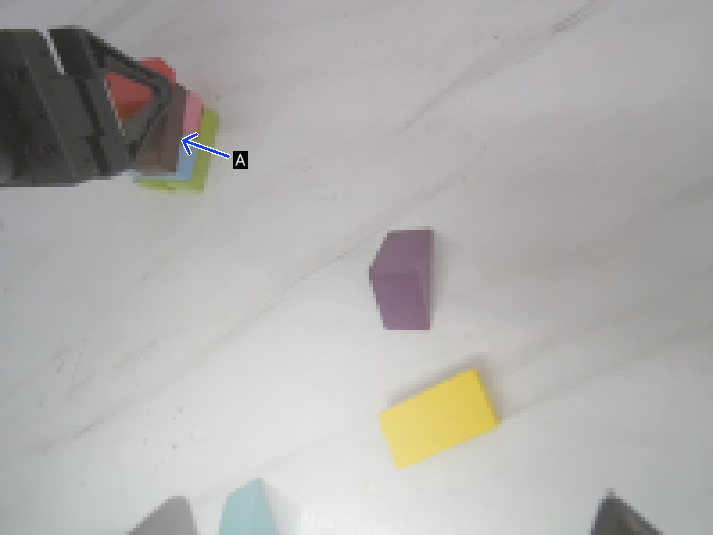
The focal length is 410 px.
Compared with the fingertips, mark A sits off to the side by 14.7 centimetres left.
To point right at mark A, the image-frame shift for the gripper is up.
